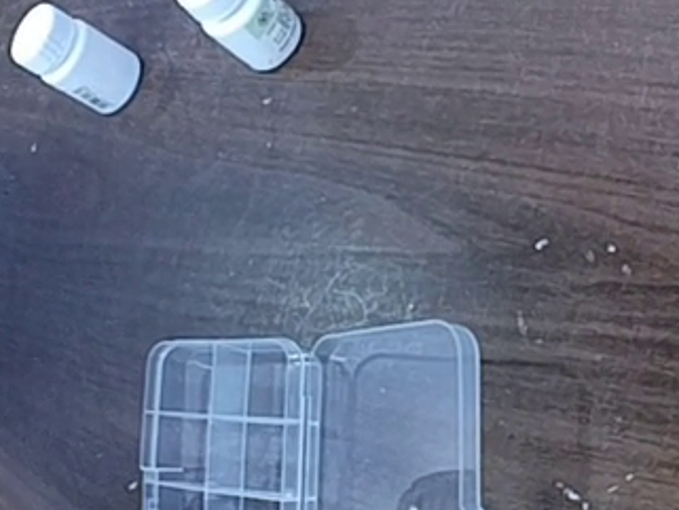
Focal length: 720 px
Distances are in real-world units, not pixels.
- Euclidean pixel (267, 504)–pixel (92, 508): 9.7 centimeters
- depth to pixel (92, 508): 27.9 centimeters
- depth at pixel (430, 360): 22.0 centimeters
